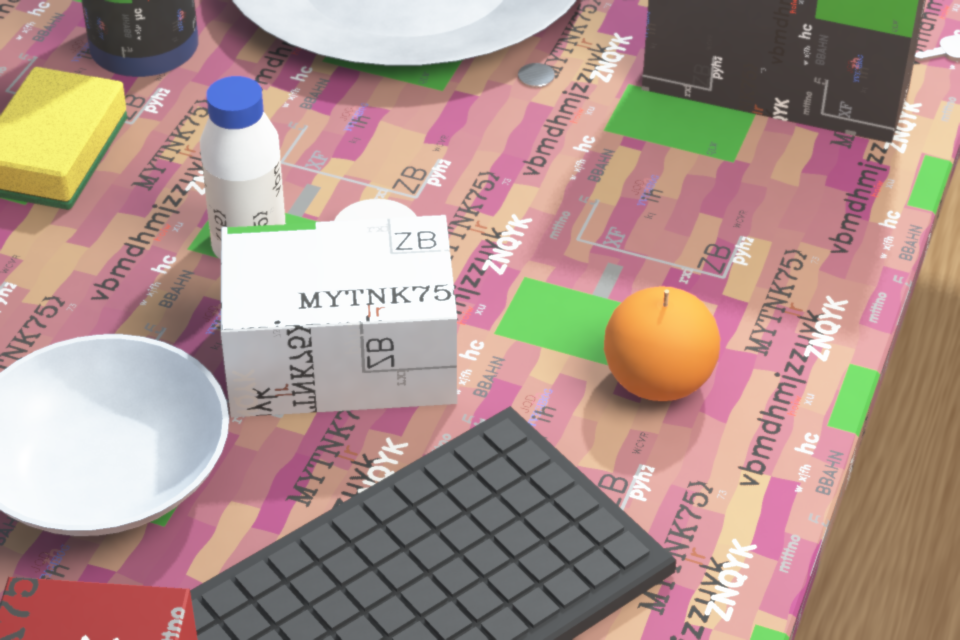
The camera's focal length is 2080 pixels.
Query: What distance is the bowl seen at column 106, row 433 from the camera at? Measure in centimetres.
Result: 108.2 cm
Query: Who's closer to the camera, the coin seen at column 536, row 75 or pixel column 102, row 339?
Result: pixel column 102, row 339
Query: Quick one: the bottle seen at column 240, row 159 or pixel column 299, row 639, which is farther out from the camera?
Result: the bottle seen at column 240, row 159
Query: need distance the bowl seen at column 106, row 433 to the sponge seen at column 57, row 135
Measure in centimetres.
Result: 22.1 cm
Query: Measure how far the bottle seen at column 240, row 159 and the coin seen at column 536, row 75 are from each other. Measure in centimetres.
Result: 25.0 cm
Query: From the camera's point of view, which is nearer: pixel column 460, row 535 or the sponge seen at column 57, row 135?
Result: pixel column 460, row 535
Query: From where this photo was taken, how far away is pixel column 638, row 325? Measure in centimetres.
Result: 107.2 cm
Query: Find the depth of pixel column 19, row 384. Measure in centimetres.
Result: 108.0 cm
